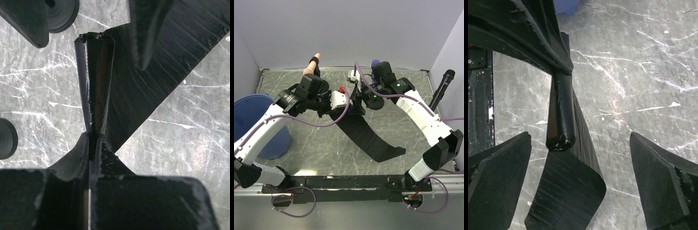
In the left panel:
Input: How far from the camera would you say the narrow roll at (94, 96) is? Tell me briefly.
Output: Around 11.9cm.
Input: How far from the camera would you say the point at (26, 62) is? Tell me briefly.
Output: Around 45.6cm.
Input: How far from the camera would you say the point at (108, 47) is? Tell me briefly.
Output: Around 10.9cm.
